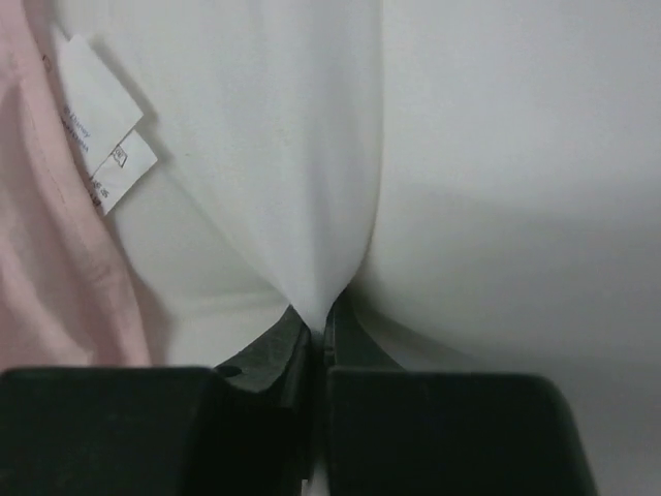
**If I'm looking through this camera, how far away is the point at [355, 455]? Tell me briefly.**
That's 30 millimeters.

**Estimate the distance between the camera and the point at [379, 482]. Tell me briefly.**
29 millimeters, roughly.

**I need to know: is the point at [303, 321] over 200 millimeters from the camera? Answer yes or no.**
No.

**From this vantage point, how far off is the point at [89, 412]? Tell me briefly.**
About 32 millimeters.

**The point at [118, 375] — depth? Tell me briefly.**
Roughly 34 millimeters.

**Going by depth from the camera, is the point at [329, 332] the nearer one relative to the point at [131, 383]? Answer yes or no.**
No.

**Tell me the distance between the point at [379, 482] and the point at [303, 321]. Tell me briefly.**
It's about 79 millimeters.

